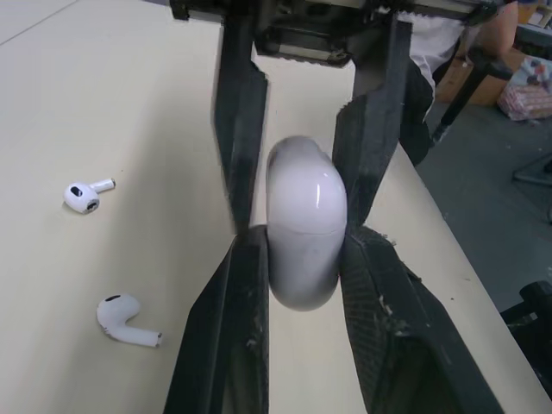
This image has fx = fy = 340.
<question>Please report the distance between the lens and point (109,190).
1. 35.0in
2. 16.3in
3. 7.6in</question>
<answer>3.</answer>
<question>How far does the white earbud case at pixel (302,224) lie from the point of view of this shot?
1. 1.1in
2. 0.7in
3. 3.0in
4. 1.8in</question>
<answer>3.</answer>
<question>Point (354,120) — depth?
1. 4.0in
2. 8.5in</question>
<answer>1.</answer>
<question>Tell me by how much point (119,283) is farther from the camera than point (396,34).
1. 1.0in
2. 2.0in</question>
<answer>2.</answer>
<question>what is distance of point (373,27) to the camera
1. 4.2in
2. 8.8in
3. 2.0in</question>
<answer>1.</answer>
